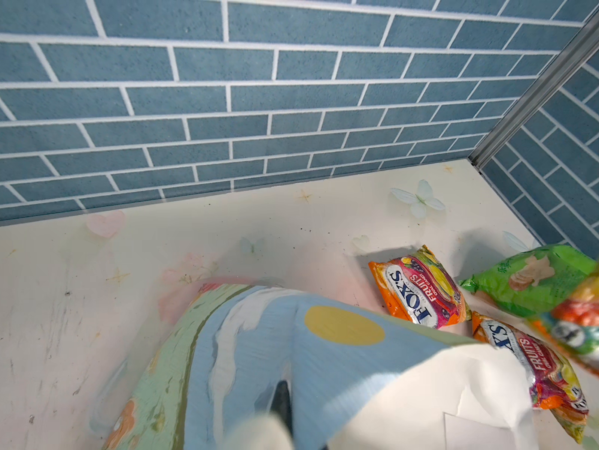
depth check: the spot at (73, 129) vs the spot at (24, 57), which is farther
The spot at (73, 129).

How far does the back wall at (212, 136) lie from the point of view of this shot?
15.6 inches.

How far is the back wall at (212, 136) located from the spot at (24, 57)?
7.9 inches.

